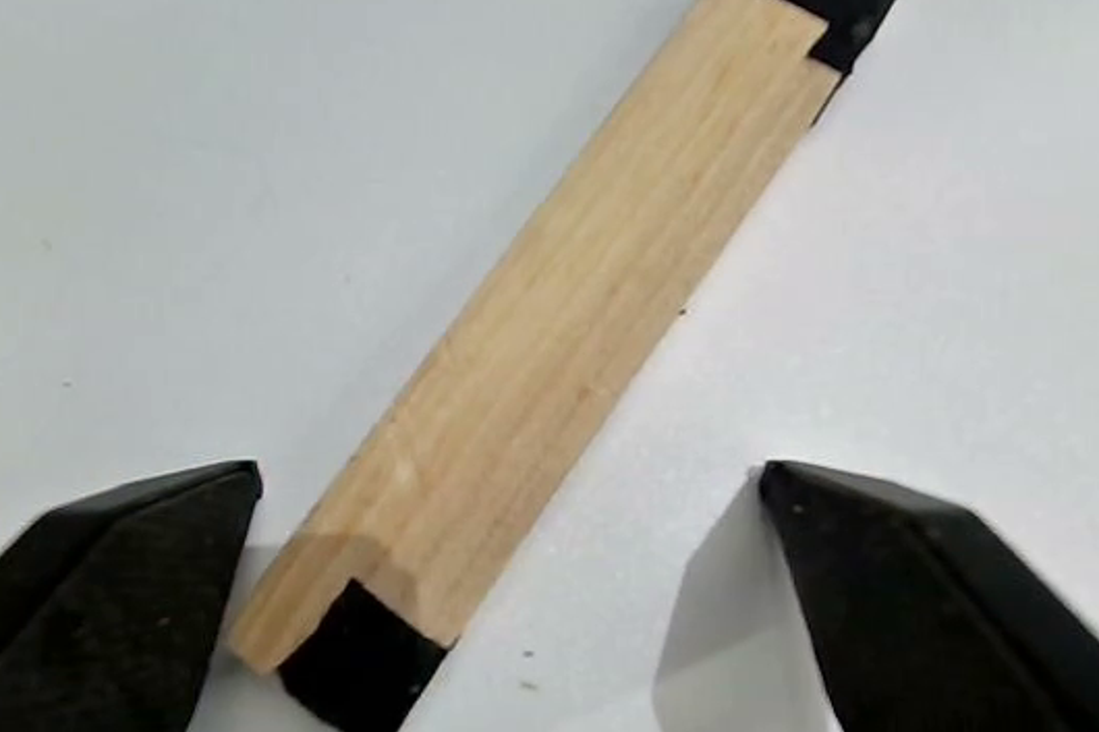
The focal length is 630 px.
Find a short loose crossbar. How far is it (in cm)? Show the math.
Position in the image: (571, 299)
Edges: (494, 267), (639, 367)
Apparent span = sqrt((639 - 494)^2 + (367 - 267)^2) = 176 px
Actual span ≈ 2.8 cm
Depth = focal length * actual span / apparent span = 630 * 2.8 / 176 = 10.0 cm
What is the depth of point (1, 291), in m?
0.109
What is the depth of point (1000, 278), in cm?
11.0
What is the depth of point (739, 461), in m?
0.103
